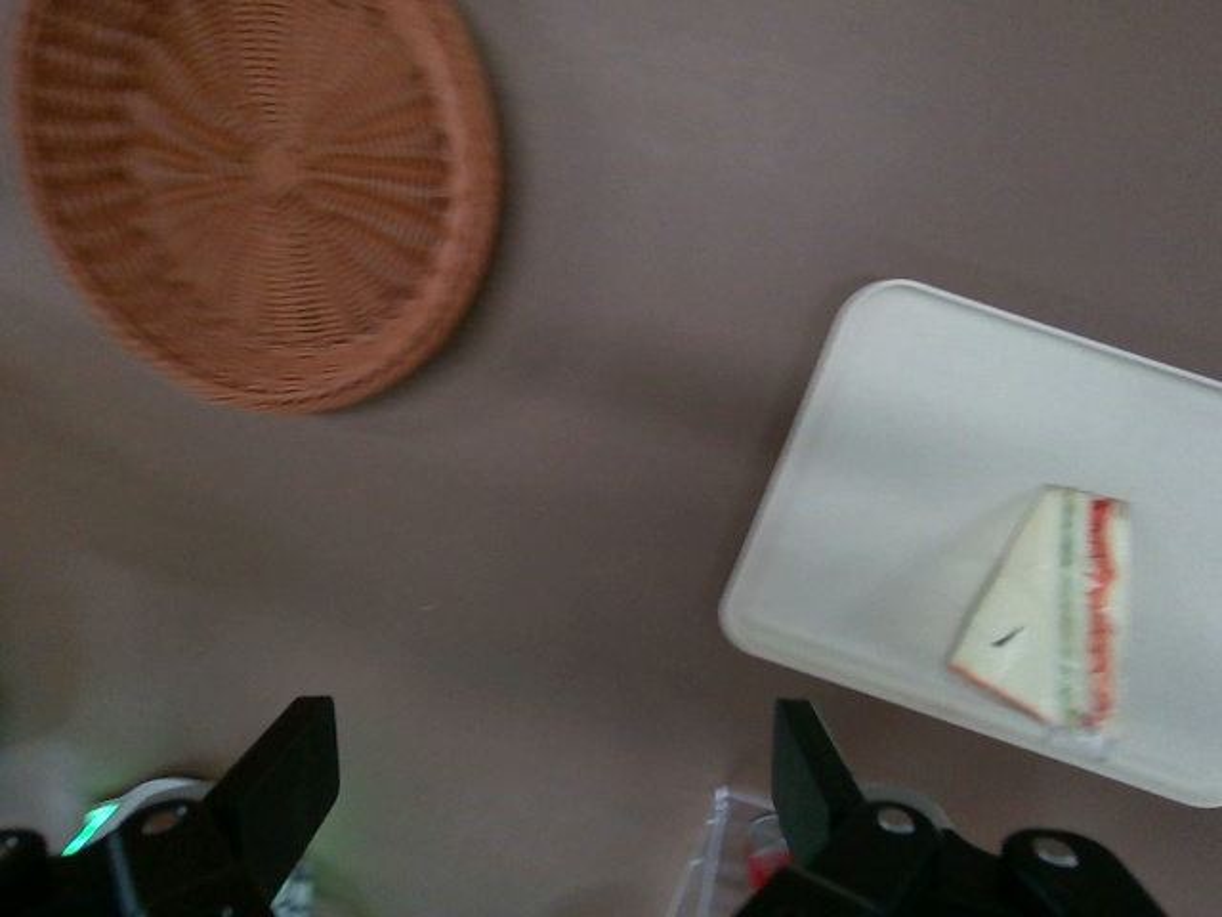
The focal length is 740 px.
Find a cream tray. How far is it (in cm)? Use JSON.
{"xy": [898, 478], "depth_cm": 46.9}
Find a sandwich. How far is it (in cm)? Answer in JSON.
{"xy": [1054, 608], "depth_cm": 48.0}
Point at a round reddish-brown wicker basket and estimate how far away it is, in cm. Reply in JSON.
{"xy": [258, 193], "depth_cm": 46.4}
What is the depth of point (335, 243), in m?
0.466
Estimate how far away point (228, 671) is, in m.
0.612
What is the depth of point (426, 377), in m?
0.497
